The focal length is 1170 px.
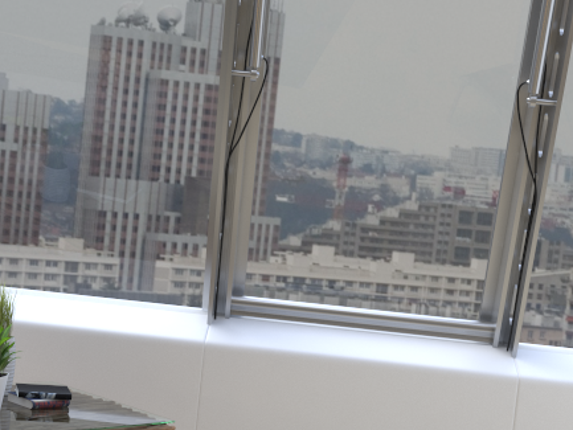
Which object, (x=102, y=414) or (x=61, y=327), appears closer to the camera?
(x=102, y=414)

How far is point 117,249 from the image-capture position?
620 cm

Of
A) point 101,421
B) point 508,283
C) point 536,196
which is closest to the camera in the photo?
point 101,421

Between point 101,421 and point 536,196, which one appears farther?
point 536,196

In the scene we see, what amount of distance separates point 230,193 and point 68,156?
87cm

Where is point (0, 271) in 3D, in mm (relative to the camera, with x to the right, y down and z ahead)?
(-1548, 308, 6274)

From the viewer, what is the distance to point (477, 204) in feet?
19.8

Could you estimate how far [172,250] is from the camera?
6.19 meters

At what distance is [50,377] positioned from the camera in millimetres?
5775

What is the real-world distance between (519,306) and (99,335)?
2089 millimetres

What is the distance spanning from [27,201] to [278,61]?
1.52 m

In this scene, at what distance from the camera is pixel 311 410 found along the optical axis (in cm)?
576

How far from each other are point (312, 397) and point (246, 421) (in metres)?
0.35

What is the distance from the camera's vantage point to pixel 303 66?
19.3ft

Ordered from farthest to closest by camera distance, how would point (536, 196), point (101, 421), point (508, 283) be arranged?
point (508, 283) > point (536, 196) > point (101, 421)

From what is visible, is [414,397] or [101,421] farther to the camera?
[414,397]

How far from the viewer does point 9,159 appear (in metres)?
6.08

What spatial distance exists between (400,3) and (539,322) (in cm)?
182

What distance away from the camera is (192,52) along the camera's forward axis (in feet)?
19.3

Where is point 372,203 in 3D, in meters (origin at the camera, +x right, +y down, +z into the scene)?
(0.44, -0.06, 6.06)

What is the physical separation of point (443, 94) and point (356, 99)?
429 mm

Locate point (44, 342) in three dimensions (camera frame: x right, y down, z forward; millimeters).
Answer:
(-1207, 633, 5775)

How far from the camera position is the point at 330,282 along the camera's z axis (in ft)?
20.4
